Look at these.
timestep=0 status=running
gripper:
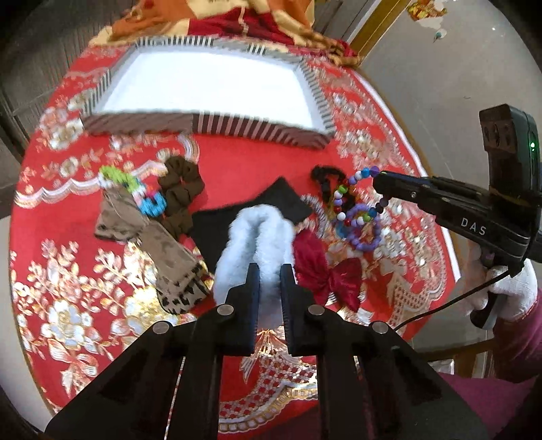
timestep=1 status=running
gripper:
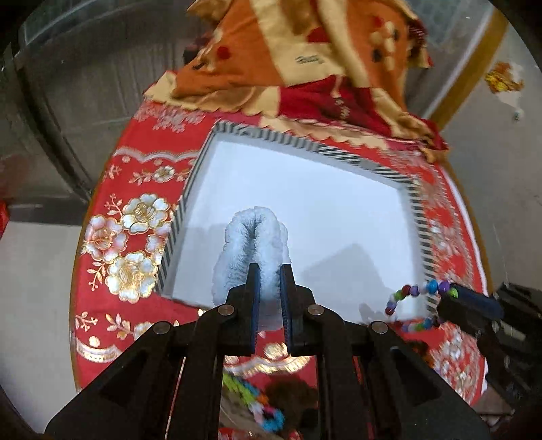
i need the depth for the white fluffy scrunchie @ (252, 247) 5.1 inches
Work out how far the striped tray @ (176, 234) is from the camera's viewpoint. 7.7 inches
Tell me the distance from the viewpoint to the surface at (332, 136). 13.6 inches
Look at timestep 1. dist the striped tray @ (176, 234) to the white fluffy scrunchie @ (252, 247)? 4.1 inches
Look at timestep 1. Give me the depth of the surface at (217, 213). 9.2 inches
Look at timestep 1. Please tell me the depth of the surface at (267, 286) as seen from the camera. 4.4 inches
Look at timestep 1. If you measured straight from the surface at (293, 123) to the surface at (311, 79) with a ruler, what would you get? 5.3 inches
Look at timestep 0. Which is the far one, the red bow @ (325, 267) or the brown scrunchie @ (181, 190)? the red bow
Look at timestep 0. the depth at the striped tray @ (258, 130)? 9.2 inches
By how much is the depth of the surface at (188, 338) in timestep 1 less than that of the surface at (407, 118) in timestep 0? 21.9 inches
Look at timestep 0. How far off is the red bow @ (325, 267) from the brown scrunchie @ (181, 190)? 6.1 inches
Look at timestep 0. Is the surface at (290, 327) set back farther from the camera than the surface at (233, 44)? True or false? false
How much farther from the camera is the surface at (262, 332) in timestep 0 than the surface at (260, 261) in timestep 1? 2.2 inches
